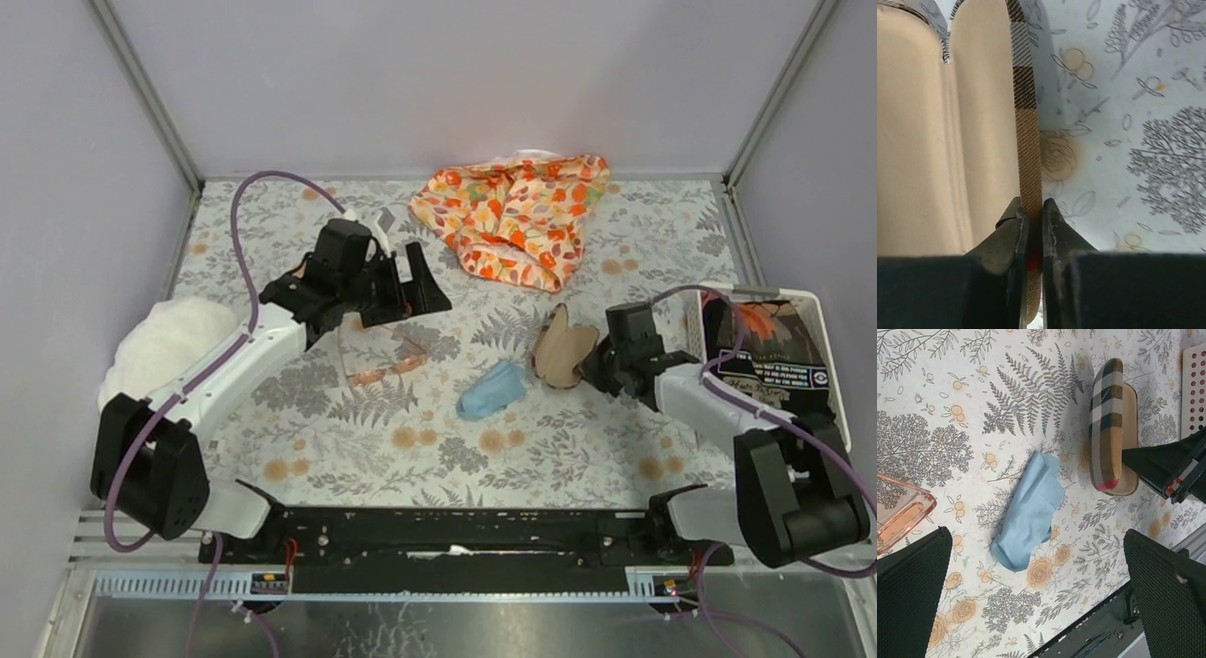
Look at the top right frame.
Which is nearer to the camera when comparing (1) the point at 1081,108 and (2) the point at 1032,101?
(2) the point at 1032,101

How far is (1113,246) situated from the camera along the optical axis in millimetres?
166

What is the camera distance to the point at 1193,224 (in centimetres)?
14.0

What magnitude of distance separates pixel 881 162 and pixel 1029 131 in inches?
3.55

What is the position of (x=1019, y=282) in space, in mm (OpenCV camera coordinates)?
(-6, 32, 80)

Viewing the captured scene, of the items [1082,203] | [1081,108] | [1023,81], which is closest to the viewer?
[1023,81]

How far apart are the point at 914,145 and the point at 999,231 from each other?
9.1 centimetres

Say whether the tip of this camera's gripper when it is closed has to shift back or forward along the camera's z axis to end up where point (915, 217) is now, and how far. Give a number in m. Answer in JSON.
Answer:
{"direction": "forward", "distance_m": 0.020}

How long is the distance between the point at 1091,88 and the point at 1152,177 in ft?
0.166

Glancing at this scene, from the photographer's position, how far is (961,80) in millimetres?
151

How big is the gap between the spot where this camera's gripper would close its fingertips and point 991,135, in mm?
42

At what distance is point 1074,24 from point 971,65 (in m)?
0.052

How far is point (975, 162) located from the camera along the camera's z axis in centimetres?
16.2

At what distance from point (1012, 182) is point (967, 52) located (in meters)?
0.067

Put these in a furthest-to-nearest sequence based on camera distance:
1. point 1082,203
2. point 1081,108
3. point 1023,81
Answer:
1. point 1082,203
2. point 1081,108
3. point 1023,81

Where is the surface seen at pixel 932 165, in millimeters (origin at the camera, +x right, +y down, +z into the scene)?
(-62, 0, 167)

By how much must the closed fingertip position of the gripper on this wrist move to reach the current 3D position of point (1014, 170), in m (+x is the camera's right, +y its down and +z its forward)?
(-0.011, -0.017, 0.000)

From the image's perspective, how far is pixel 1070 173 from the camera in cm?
16.1

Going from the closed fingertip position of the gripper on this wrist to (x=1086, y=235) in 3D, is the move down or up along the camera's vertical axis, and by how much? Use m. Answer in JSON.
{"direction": "down", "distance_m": 0.021}

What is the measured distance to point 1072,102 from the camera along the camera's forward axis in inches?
5.68

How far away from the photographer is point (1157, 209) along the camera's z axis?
145 mm

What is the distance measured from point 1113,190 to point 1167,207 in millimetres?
26

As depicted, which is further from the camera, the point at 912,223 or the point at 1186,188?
the point at 912,223

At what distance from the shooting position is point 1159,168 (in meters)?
0.137

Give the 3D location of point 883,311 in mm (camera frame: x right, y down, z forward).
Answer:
(-16, 15, 30)

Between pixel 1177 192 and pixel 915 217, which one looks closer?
pixel 1177 192

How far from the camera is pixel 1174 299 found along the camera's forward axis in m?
0.030
